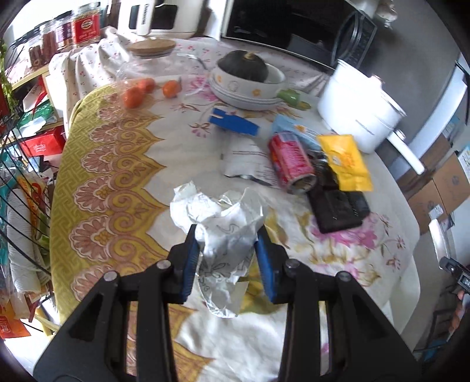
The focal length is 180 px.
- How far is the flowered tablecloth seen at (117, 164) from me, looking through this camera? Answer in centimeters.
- I'd estimate 21.7 centimeters.
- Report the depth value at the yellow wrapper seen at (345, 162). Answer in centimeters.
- Around 24.3 centimeters.
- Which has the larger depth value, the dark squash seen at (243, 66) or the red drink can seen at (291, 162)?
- The dark squash sits farther back.
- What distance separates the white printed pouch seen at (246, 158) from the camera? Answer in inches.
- Looks like 9.8 inches.
